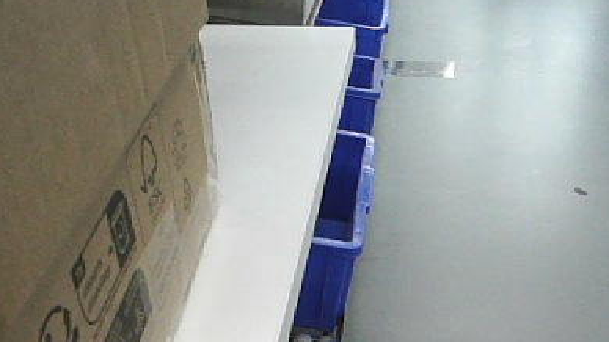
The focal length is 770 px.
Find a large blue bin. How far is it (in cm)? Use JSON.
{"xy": [325, 272], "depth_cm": 133.2}
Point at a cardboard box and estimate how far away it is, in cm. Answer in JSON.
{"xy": [57, 138], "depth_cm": 24.9}
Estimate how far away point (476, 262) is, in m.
1.789
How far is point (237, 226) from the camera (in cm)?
51.1
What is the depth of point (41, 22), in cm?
23.9
